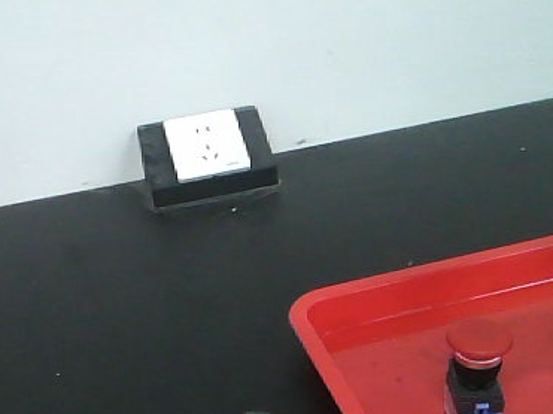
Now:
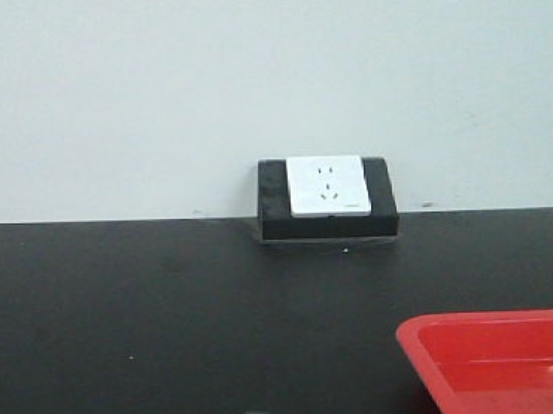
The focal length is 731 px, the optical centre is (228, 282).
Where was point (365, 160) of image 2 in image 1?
[238, 111]
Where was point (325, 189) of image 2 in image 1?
[206, 150]
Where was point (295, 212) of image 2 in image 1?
[181, 178]
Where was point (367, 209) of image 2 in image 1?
[247, 164]
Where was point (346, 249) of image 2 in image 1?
[233, 208]
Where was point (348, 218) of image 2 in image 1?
[230, 176]
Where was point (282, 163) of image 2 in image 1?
[160, 126]
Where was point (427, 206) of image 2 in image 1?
[301, 143]
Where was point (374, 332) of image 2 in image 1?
[270, 303]
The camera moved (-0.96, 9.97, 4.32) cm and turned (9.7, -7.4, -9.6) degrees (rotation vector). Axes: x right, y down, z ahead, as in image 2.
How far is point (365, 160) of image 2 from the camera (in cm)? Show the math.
In image 1: (238, 111)
Lens distortion: small
With the camera's turn undone = (238, 111) rotated by (-9.7, 7.4, 9.6) degrees = (349, 248)
Shift in y = 248 - 160 = 88 px
Pixels from centre = 248 - 282 = -34 px
Depth = (focal length * move down - pixels from centre * move ahead) / shift = (731 * 9.97 - (-34) * 4.32) / 88 = (7288.07 - (-146.88)) / 88 = 7434.95 / 88 = 84.5 cm
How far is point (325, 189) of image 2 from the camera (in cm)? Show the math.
In image 1: (206, 150)
Lens distortion: small
With the camera's turn undone = (206, 150) rotated by (-9.7, 7.4, 9.6) degrees = (312, 280)
Shift in y = 280 - 189 = 91 px
Pixels from centre = 280 - 282 = -2 px
Depth = (focal length * move down - pixels from centre * move ahead) / shift = (731 * 9.97 - (-2) * 4.32) / 91 = (7288.07 - (-8.64)) / 91 = 7296.71 / 91 = 80.2 cm
